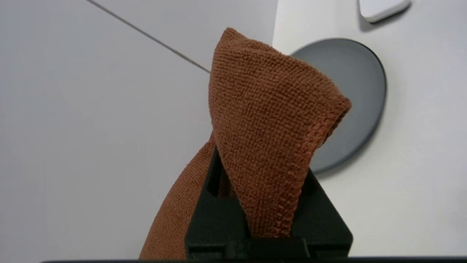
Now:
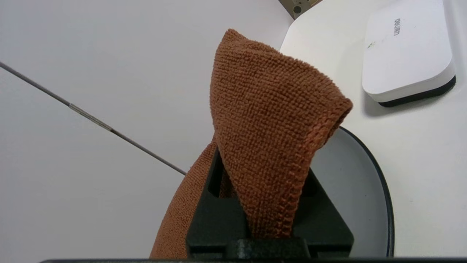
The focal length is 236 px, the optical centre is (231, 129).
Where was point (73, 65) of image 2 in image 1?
[168, 22]
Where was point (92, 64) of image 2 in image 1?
[178, 20]
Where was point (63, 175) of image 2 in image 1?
[183, 100]
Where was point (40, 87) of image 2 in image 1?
[156, 41]
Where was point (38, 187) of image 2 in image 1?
[174, 108]
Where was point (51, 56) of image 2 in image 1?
[156, 17]
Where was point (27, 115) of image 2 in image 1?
[155, 61]
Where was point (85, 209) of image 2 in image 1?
[198, 120]
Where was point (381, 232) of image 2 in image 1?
[383, 87]
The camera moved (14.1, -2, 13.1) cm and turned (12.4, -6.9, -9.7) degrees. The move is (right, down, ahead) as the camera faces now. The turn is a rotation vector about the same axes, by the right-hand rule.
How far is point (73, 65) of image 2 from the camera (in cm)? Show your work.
Same point in image 1: (168, 22)
Lens distortion: small
Without the rotation = (168, 22) rotated by (-12.4, 6.9, 9.7) degrees = (214, 74)
Shift in x = 214 − 73 = 141 px
Pixels from centre = 214 − 231 = -17 px
Depth = (focal length × move right − pixels from centre × move ahead) ÷ shift = (236 × 14.1 − (-17) × 13.1) ÷ 141 = (3327.6 − (-222.7)) ÷ 141 = 3550.3 ÷ 141 = 25.2 cm
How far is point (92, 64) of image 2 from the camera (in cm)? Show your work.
Same point in image 1: (178, 20)
Lens distortion: small
Without the rotation = (178, 20) rotated by (-12.4, 6.9, 9.7) degrees = (223, 74)
Shift in x = 223 − 92 = 131 px
Pixels from centre = 223 − 231 = -8 px
Depth = (focal length × move right − pixels from centre × move ahead) ÷ shift = (236 × 14.1 − (-8) × 13.1) ÷ 131 = (3327.6 − (-104.8)) ÷ 131 = 3432.4 ÷ 131 = 26.2 cm
